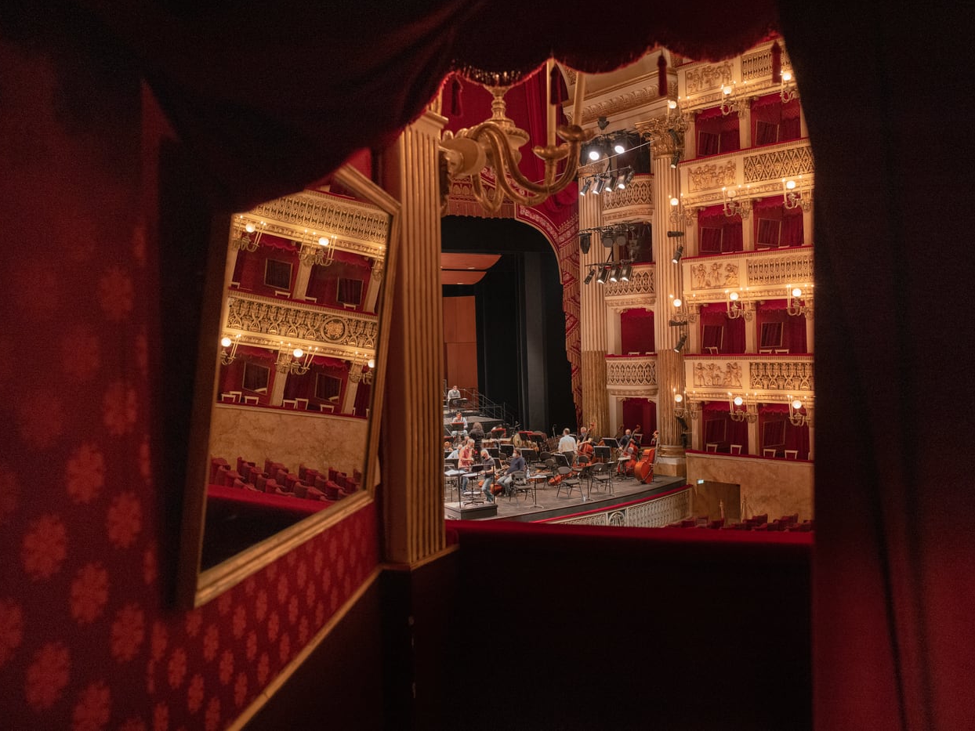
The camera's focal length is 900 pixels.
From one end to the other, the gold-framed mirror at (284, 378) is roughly 124cm.
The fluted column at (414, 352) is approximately 24cm in width.
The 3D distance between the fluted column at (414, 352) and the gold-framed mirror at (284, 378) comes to 94cm.
